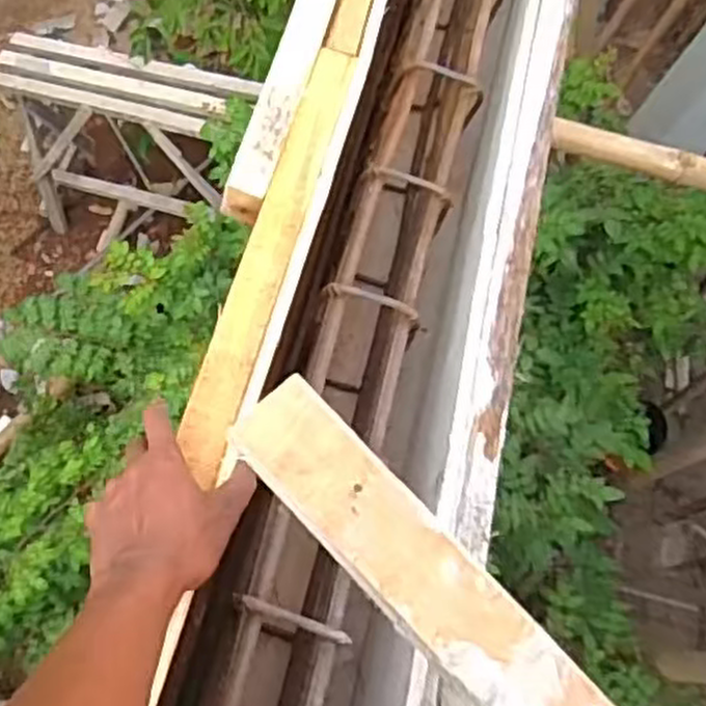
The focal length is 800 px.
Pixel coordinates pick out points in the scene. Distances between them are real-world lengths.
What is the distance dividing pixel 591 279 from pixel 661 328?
505 mm

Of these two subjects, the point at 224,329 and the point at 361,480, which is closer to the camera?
the point at 361,480

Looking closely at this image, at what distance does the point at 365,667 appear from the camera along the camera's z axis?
0.901 m

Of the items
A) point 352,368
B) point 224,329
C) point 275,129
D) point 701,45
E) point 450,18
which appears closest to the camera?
point 224,329

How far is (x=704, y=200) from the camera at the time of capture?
2.061 metres

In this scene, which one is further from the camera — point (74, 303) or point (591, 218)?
point (74, 303)

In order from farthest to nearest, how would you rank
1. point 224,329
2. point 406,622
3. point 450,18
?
point 450,18 > point 224,329 > point 406,622

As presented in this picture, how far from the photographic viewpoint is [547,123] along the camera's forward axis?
830 mm

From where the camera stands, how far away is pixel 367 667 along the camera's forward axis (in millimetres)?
901

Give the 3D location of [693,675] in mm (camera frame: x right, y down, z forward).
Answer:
(741, 706, 2069)

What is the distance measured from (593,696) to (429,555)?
0.122 m

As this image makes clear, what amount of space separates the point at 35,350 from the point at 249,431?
1.968 metres

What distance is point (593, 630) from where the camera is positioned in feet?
7.179

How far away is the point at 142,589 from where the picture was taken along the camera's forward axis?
50.2 cm

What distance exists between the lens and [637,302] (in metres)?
2.382

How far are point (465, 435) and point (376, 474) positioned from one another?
0.186 meters

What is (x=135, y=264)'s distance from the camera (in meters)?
2.028

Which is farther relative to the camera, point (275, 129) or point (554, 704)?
point (275, 129)

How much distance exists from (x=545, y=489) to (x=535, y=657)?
4.651 ft

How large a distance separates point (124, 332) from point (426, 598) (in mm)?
1834

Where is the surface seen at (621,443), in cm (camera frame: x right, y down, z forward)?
(65.8, 21.3, 221.4)

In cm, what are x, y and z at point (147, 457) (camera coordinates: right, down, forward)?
(-15.4, 7.6, 59.5)

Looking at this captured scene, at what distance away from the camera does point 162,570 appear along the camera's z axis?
0.528m
